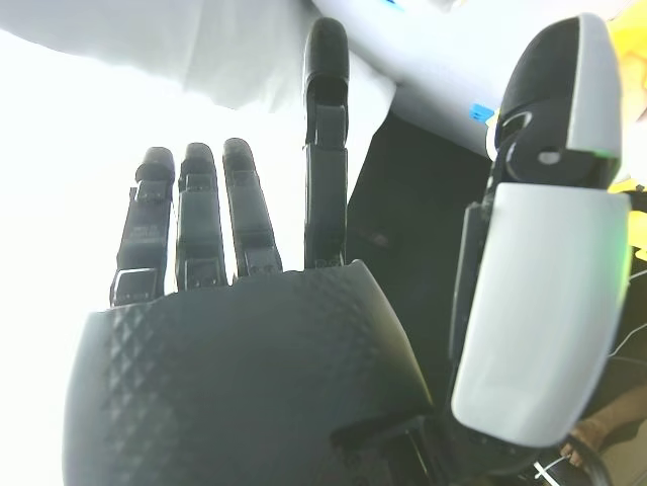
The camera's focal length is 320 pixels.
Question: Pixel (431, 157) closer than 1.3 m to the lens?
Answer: yes

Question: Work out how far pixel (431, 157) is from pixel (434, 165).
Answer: roughly 0.017 m

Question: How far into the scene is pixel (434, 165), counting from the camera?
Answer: roughly 0.629 m

